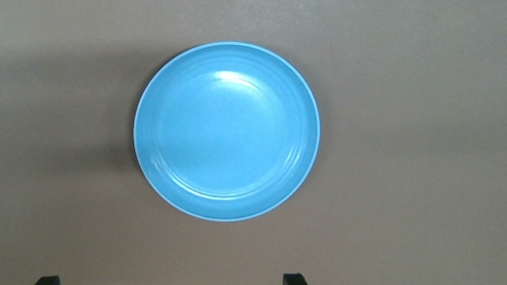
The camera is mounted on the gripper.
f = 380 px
1. Using the camera on the wrist, should the hand be nudged up or down to point right at the blue plate located at (228, 132)? Reply in plain English.
To face the blue plate located at (228, 132) head-on, the arm should shift in its camera frame up.
2. fingertips to the blue plate located at (228, 132), forward component along the approach axis only in metres? Roughly is fine. Reply in plain English.
The approach-axis offset between the TCP and the blue plate located at (228, 132) is 0.26 m.
3. How far do I need to slide sideways to line up with the blue plate located at (228, 132) in metres? Roughly is fine. Reply in plain English.
The lateral shift required before the jaws line up with the blue plate located at (228, 132) is 0.05 m right.
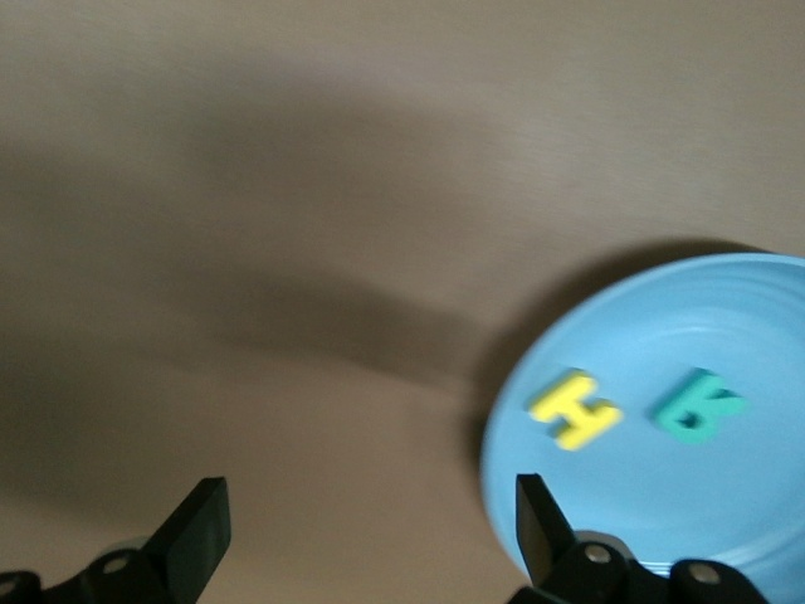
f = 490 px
4. Using the camera on the wrist, should the hand be nudged up or down to point right at the blue plate located at (755, 327)? Reply in plain English.
To face the blue plate located at (755, 327) head-on, the arm should shift in its camera frame up.
5. fingertips to the blue plate located at (755, 327), forward component along the approach axis only in metres? Roughly is fine. Reply in plain English.
The approach-axis offset between the TCP and the blue plate located at (755, 327) is 0.06 m.
6. How far do I need to slide sideways to line up with the blue plate located at (755, 327) in metres? Roughly is fine. Reply in plain English.
The lateral shift required before the jaws line up with the blue plate located at (755, 327) is 0.17 m right.
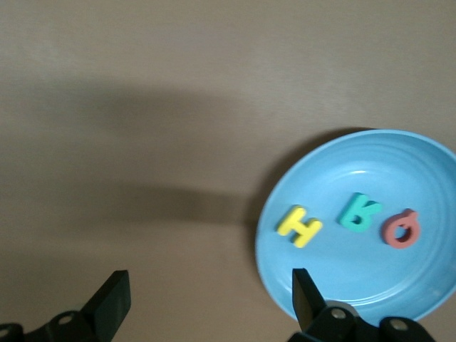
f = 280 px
7. Using the camera on the wrist, should the hand be nudged up or down to point right at the blue plate located at (413, 153)? Reply in plain English.
To face the blue plate located at (413, 153) head-on, the arm should shift in its camera frame up.
8. fingertips to the blue plate located at (413, 153), forward component along the approach axis only in metres? Roughly is fine. Reply in plain English.
The approach-axis offset between the TCP and the blue plate located at (413, 153) is 0.08 m.
9. How far do I need to slide sideways to line up with the blue plate located at (413, 153) in metres? Roughly is fine. Reply in plain English.
The lateral shift required before the jaws line up with the blue plate located at (413, 153) is 0.17 m right.
